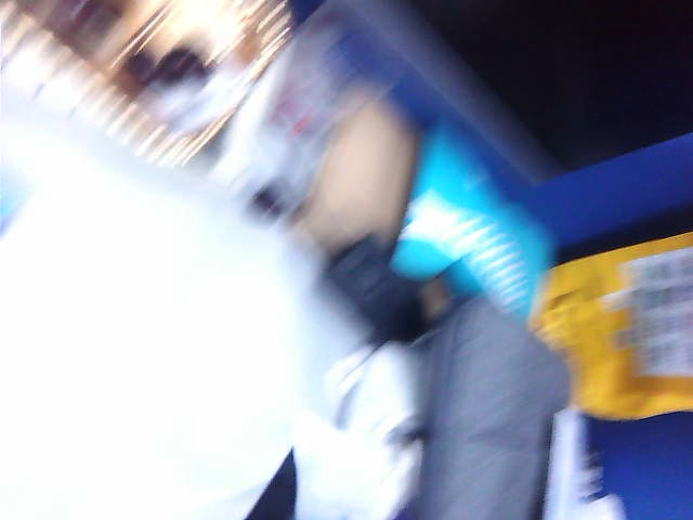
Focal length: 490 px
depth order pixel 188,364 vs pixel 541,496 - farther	pixel 541,496
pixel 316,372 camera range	39.3 cm
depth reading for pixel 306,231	40.0 cm
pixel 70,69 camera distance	27.8 cm
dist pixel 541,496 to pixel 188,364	29.6 cm
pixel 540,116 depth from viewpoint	29.6 cm
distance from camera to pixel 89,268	30.0 cm
